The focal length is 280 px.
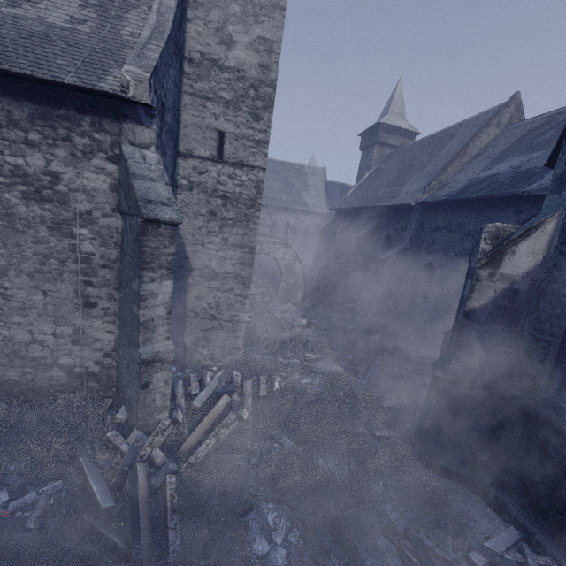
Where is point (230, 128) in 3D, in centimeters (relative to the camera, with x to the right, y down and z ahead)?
(-151, -442, 810)

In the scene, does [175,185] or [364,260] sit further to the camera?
[364,260]

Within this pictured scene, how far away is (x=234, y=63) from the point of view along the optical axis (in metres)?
7.75

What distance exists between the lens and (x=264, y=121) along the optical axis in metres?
8.20

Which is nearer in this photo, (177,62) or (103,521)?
(103,521)

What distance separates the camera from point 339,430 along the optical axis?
6.70 metres

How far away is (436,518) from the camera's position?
537 cm

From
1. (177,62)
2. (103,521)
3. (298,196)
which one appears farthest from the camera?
(298,196)

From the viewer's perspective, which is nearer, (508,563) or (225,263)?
(508,563)

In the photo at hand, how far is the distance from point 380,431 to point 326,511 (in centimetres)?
288

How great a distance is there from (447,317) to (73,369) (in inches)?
558

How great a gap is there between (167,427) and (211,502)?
5.79ft

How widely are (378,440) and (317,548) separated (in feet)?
10.7

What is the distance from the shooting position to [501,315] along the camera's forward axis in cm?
569

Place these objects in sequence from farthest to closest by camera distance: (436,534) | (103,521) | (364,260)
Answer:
1. (364,260)
2. (436,534)
3. (103,521)

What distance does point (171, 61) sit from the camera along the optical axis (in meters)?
6.36

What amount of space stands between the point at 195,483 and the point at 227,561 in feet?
4.84

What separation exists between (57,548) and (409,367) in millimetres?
10451

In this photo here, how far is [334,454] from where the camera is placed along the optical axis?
6285 millimetres

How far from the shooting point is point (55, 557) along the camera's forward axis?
3.61 metres

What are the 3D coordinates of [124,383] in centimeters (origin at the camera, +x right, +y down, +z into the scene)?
(-352, 223, 628)

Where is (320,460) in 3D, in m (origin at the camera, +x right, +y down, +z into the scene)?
(0.83, 3.92, 6.26)

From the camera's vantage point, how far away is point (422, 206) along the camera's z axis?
1563cm
